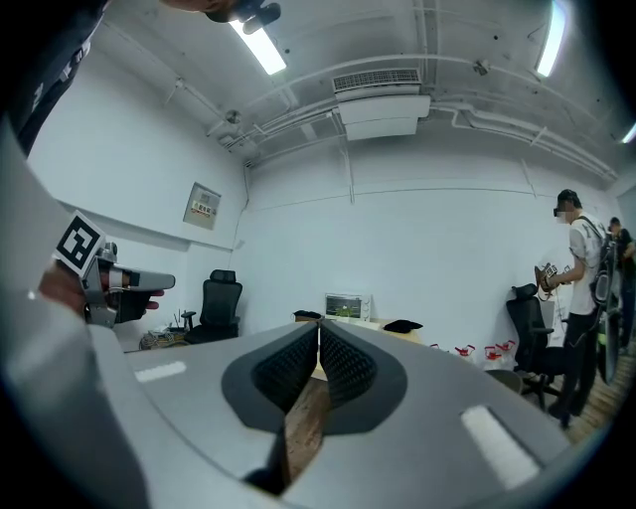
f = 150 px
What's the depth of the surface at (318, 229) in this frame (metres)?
~1.78 meters.

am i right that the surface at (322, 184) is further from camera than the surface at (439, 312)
Yes.

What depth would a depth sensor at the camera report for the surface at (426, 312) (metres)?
~1.21 meters.

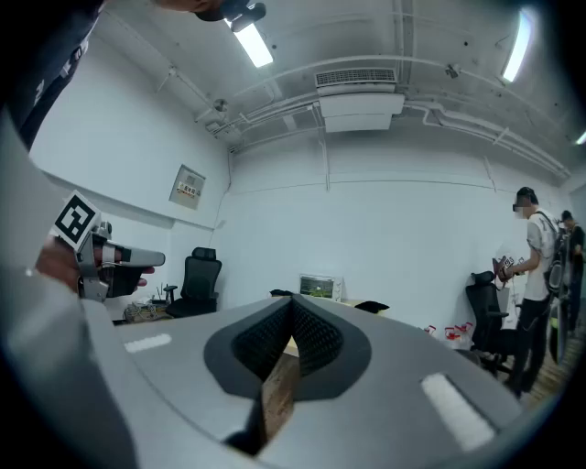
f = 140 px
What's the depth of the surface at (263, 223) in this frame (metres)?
~1.90 meters.

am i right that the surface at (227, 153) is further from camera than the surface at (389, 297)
Yes.

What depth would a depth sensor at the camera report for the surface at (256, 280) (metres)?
~1.76 meters.

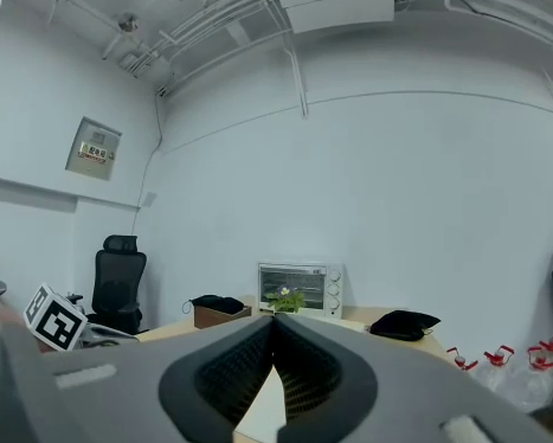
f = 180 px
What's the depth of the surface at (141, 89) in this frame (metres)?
~1.58 meters.

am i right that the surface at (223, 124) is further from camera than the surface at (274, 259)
Yes.

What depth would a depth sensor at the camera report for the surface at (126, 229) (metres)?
~1.51 meters.

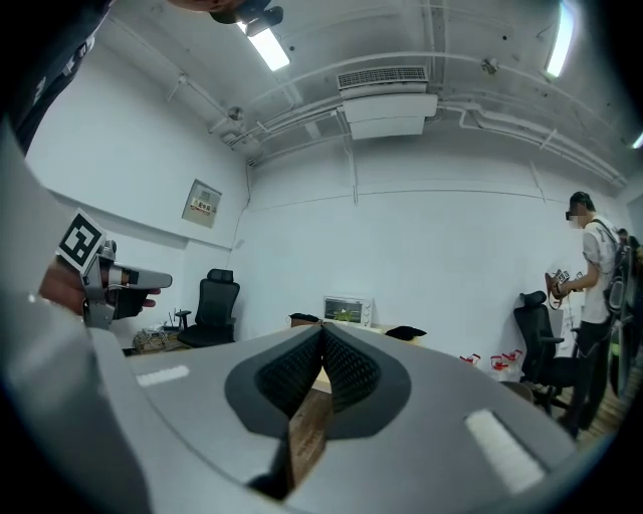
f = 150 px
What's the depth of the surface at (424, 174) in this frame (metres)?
~1.42 meters.

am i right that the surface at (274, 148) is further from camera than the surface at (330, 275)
Yes.

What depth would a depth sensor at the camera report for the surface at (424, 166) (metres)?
~1.43 meters.

